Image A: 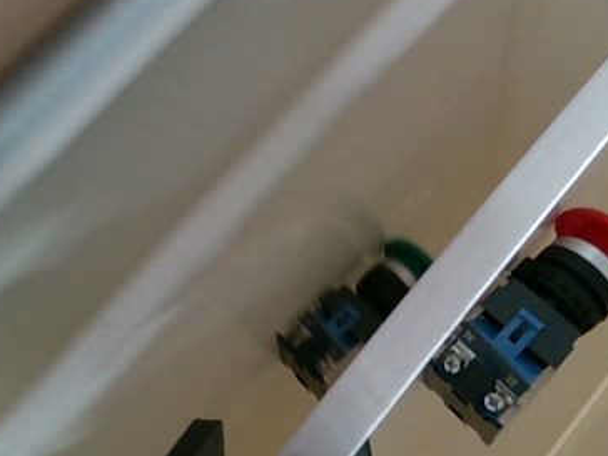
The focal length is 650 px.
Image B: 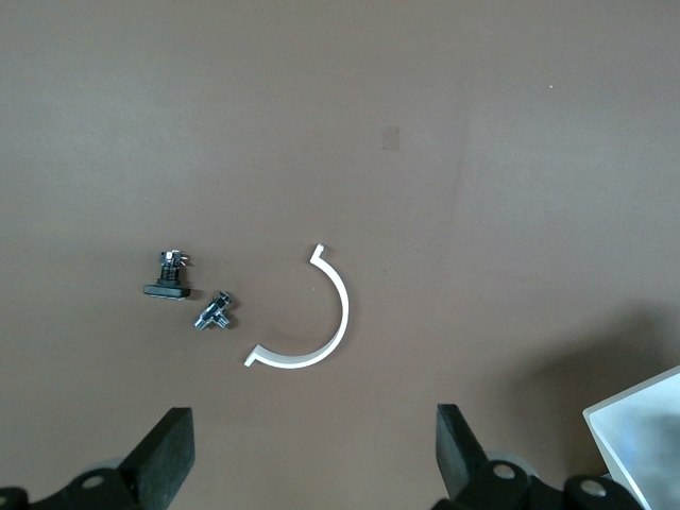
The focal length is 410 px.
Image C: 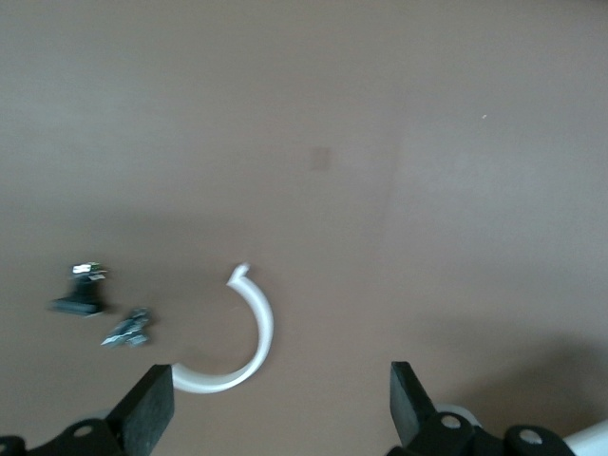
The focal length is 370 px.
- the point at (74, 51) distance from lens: 17.5 inches
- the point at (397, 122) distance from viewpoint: 18.1 inches
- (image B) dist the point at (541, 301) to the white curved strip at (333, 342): 11.4 inches
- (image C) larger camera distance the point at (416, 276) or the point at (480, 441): The point at (416, 276)
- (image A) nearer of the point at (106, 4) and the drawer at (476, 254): The drawer at (476, 254)
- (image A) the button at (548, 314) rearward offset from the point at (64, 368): 1.3 inches
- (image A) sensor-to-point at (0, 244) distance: 8.3 inches
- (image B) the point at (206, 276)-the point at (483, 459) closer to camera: The point at (483, 459)
